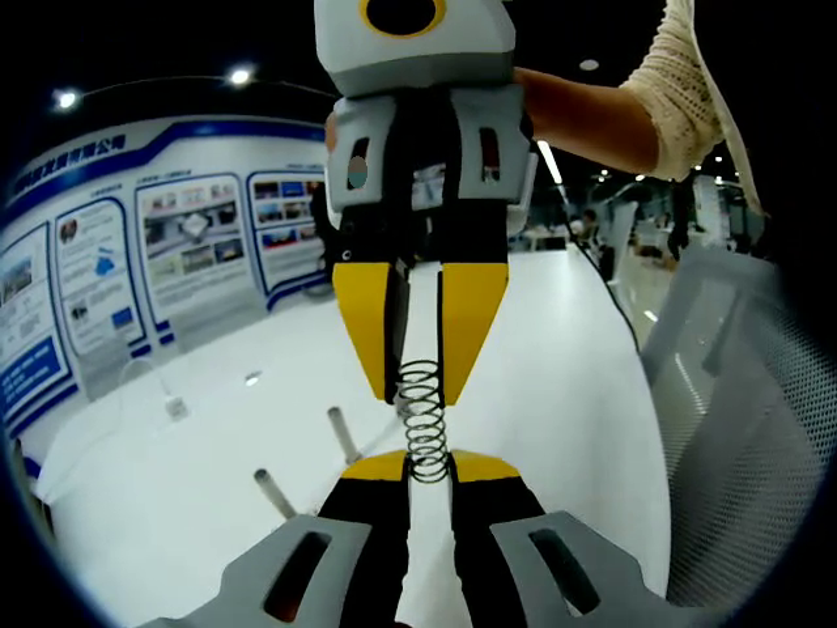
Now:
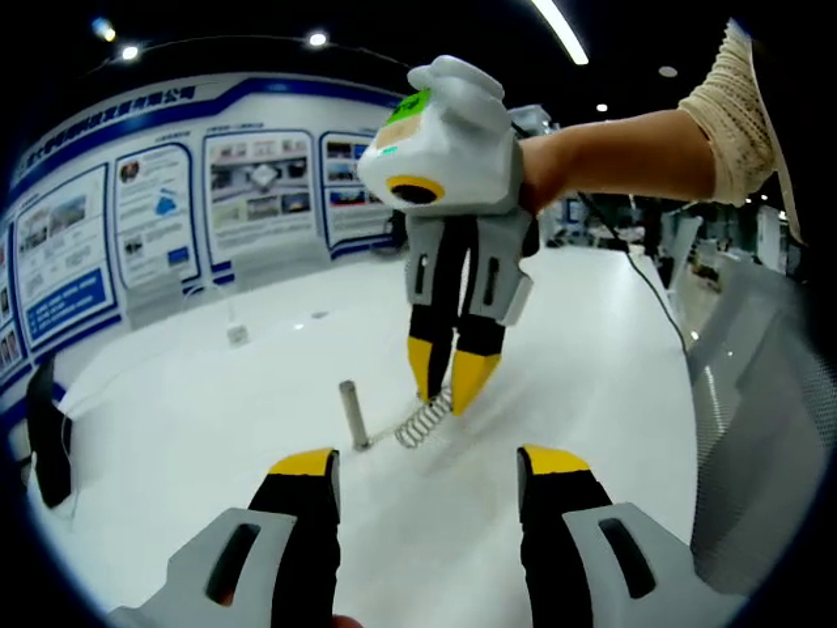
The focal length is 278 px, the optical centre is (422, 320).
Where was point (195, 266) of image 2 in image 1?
[139, 327]
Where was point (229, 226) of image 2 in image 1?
[167, 282]
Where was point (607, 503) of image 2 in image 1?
on the gripper
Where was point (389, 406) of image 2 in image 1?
[325, 475]
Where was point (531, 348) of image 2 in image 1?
[472, 380]
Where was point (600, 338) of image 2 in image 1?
[548, 352]
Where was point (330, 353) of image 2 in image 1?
[265, 419]
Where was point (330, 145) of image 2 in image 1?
[257, 186]
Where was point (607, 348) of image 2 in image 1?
[556, 363]
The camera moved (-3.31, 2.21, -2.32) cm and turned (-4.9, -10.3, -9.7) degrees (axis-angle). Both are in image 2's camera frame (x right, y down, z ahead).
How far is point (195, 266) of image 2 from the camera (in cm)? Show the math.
In image 1: (139, 327)
Lens distortion: too large to triangulate
Depth ≈ 144.4 cm
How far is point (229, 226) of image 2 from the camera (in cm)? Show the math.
In image 1: (167, 282)
Lens distortion: too large to triangulate
Depth ≈ 156.9 cm
